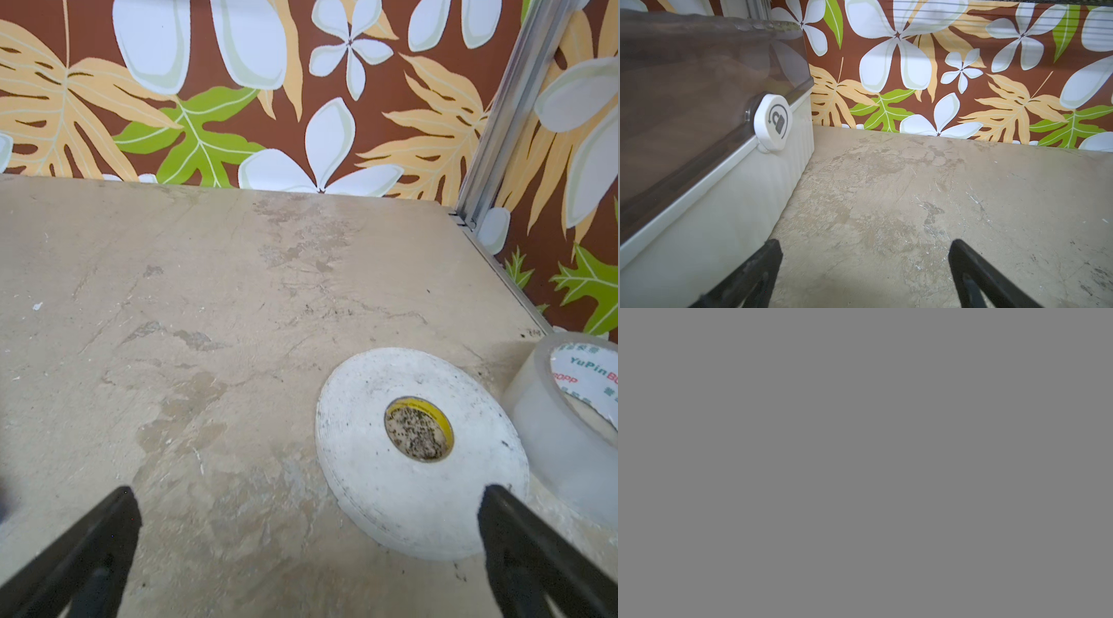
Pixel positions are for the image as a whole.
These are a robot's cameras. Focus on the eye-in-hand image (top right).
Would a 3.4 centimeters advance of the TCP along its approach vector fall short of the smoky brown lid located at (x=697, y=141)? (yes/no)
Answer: yes
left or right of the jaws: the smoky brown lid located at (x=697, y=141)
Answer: Left, judging by the image.
